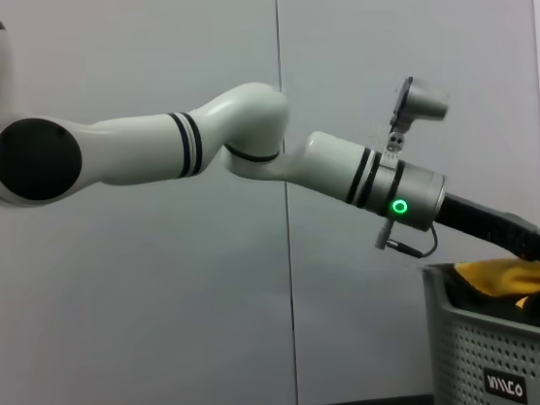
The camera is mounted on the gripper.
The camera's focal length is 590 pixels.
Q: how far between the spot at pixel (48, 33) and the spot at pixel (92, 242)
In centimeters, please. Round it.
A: 27 centimeters
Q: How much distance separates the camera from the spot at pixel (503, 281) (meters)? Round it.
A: 0.58 meters
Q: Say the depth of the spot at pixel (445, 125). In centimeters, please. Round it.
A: 83 centimeters
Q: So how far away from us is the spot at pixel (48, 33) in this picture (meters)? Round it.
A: 0.76 meters
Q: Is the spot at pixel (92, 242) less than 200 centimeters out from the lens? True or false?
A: true
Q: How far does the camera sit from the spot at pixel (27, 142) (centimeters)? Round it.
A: 42 centimeters
